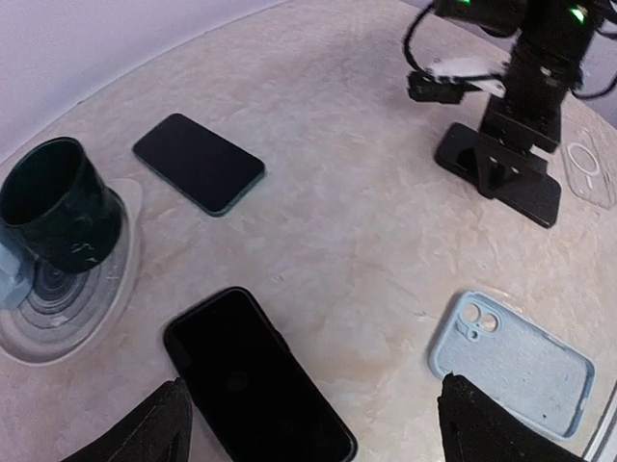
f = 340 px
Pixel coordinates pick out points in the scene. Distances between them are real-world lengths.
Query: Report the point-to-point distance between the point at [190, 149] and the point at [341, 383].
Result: 26.0 centimeters.
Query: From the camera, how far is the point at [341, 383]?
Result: 22.1 centimeters.
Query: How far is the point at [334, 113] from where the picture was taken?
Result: 36.3 centimeters.
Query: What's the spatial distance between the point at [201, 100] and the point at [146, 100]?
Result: 8.3 centimeters.
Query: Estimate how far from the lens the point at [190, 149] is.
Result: 32.6 centimeters.
